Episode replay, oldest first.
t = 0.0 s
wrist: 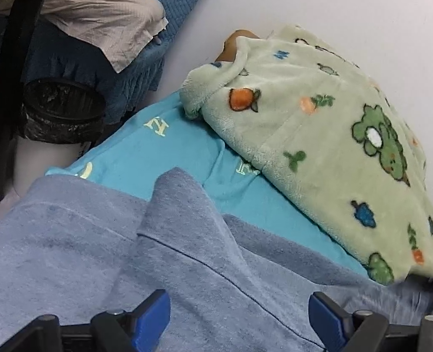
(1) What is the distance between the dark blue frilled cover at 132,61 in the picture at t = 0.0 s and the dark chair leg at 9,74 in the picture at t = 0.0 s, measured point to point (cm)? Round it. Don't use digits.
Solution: twenty-nine centimetres
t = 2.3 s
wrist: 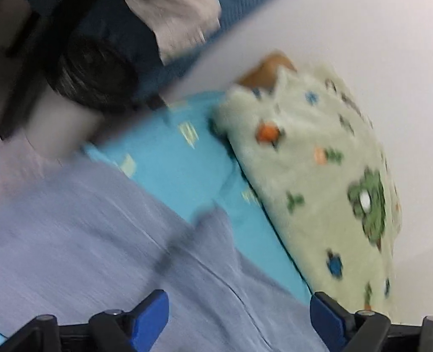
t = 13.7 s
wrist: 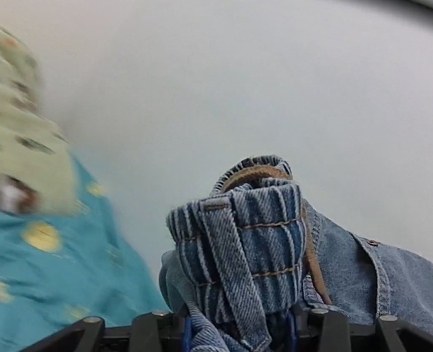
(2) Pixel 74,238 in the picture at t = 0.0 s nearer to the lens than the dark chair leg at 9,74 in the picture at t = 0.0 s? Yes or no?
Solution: yes
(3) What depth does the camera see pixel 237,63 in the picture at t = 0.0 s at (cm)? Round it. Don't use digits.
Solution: fifty-five centimetres
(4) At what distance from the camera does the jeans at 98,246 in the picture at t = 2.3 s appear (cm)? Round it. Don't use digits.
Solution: twenty-six centimetres
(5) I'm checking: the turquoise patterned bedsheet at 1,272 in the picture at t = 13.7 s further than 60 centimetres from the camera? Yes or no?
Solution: no
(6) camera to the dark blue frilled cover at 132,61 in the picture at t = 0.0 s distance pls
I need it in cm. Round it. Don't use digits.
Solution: sixty-eight centimetres
